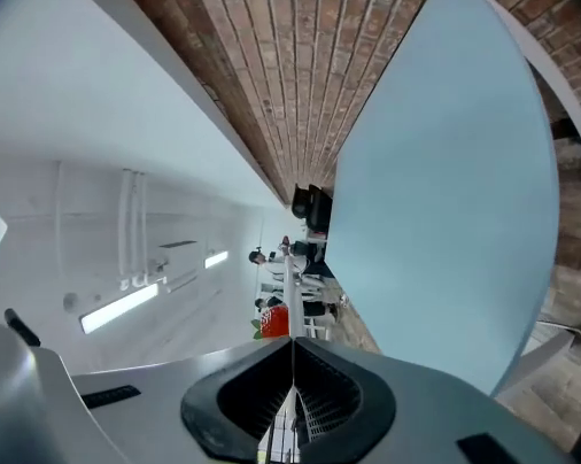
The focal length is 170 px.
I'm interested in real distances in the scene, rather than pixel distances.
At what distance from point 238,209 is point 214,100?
14.928 ft

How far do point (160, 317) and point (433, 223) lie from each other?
13.081 feet

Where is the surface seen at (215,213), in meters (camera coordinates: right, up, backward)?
(-1.840, 0.487, -4.103)

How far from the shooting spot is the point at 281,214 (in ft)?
16.75

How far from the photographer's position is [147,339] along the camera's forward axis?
223.6 centimetres

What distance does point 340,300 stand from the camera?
3.03m

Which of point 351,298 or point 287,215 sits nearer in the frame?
point 351,298

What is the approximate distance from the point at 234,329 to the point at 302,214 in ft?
18.44

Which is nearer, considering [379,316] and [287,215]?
[379,316]

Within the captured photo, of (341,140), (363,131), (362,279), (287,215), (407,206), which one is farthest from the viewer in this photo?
(287,215)

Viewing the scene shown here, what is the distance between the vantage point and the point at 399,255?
13.04 inches

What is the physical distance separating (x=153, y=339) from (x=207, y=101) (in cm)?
376.5

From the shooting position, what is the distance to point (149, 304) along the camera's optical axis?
7.905 feet

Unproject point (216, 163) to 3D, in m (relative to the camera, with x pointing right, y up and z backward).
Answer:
(-0.600, 0.565, -1.335)

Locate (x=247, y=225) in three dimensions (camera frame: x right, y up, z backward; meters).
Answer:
(-1.281, 0.198, -5.119)

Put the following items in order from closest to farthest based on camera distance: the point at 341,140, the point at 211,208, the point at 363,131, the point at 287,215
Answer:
the point at 363,131 < the point at 341,140 < the point at 211,208 < the point at 287,215

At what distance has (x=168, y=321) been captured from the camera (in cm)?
286.2

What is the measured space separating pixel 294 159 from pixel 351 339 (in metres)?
2.41

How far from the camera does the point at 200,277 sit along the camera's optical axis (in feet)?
13.30

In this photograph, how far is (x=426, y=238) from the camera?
0.25m

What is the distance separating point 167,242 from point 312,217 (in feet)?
8.21

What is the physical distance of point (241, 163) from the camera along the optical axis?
51.66 inches
